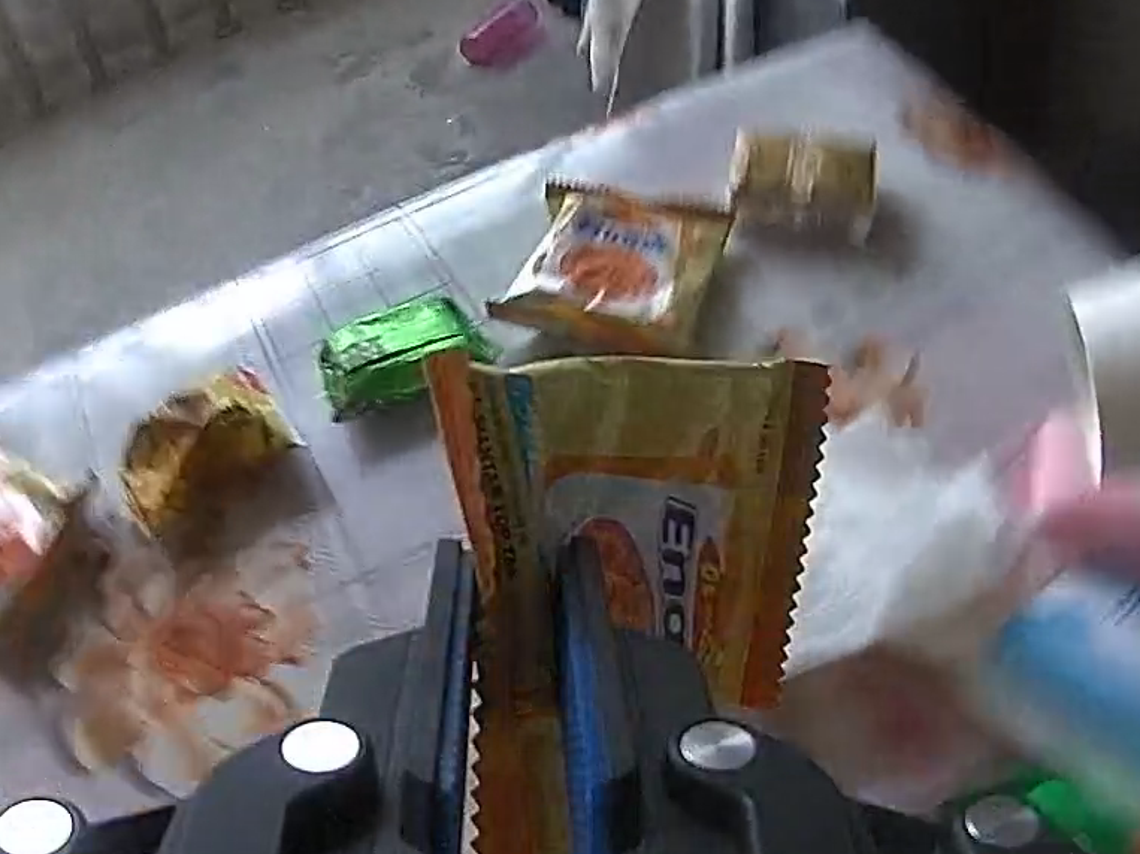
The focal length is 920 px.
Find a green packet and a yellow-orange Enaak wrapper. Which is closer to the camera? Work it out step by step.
Green packet: at (369, 362), depth ≈ 40.5 cm
Yellow-orange Enaak wrapper: at (686, 463), depth ≈ 14.8 cm
Comparison: 14.8 < 40.5
Answer: yellow-orange Enaak wrapper
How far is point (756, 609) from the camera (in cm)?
15.0
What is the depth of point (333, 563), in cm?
36.2
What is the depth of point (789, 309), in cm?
41.7
